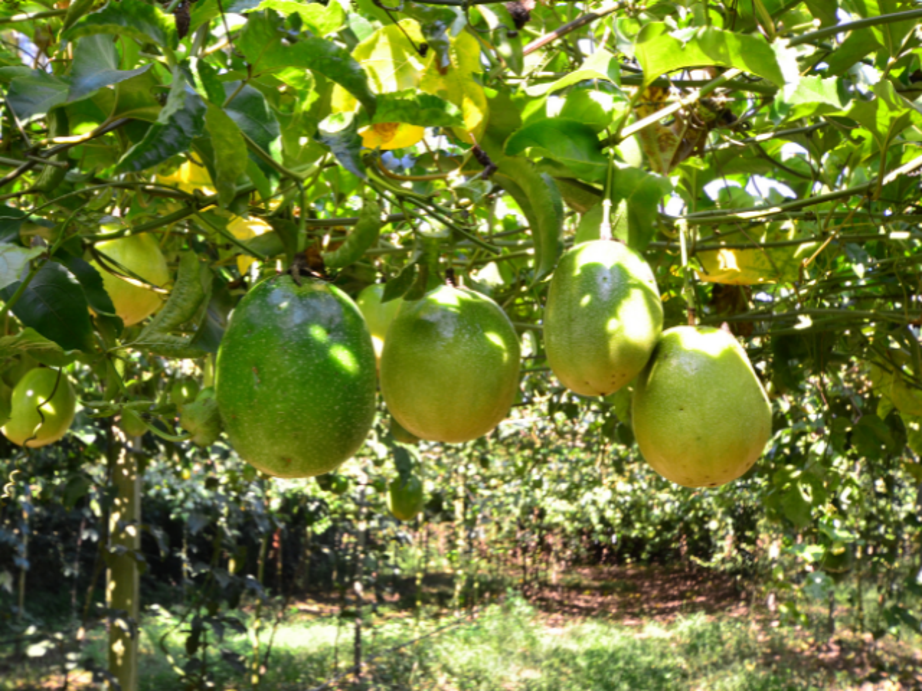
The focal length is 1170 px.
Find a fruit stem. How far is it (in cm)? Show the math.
Location: (686, 275)
Endpoints: (682, 223), (692, 326)
Size in pixels = √((692 − 682)² + (326 − 223)²) = 103 px
True size ≈ 4.6 cm
Distance from the camera = focal length × true size ÷ size in pixels = 1170 × 4.6 ÷ 103 = 52.3 cm
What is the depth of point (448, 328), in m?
0.491
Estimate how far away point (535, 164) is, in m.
0.481
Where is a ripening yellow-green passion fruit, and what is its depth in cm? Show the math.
Location: (296, 377)
Endpoints: (290, 277), (297, 477)
Size in pixels = √((297 − 290)² + (477 − 277)²) = 200 px
True size ≈ 7.6 cm
Distance from the camera = focal length × true size ÷ size in pixels = 1170 × 7.6 ÷ 200 = 44.5 cm
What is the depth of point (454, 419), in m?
0.492
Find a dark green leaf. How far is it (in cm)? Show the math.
Location: (705, 52)
Endpoints: (634, 46), (777, 59)
Size in pixels = √((777 − 634)² + (59 − 46)²) = 144 px
True size ≈ 5.4 cm
Distance from the camera = focal length × true size ÷ size in pixels = 1170 × 5.4 ÷ 144 = 43.9 cm
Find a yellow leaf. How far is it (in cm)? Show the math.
Location: (755, 261)
Endpoints: (696, 272), (814, 248)
Size in pixels = √((814 − 696)² + (272 − 248)²) = 120 px
True size ≈ 6.5 cm
Distance from the camera = focal length × true size ÷ size in pixels = 1170 × 6.5 ÷ 120 = 63.4 cm
